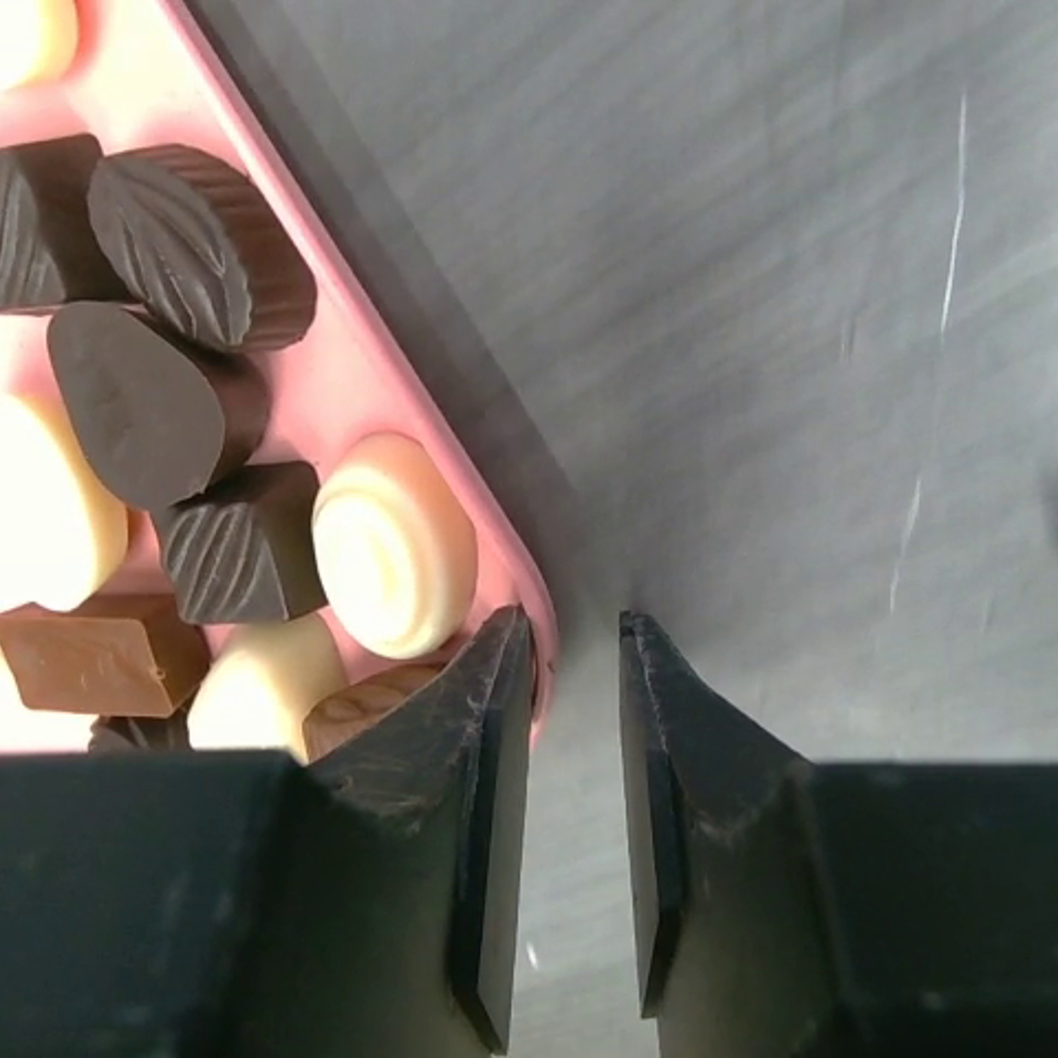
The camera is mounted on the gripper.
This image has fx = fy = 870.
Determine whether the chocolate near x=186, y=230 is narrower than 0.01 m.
No.

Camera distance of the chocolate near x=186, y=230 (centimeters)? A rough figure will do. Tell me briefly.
The chocolate near x=186, y=230 lies at roughly 13 cm from the camera.

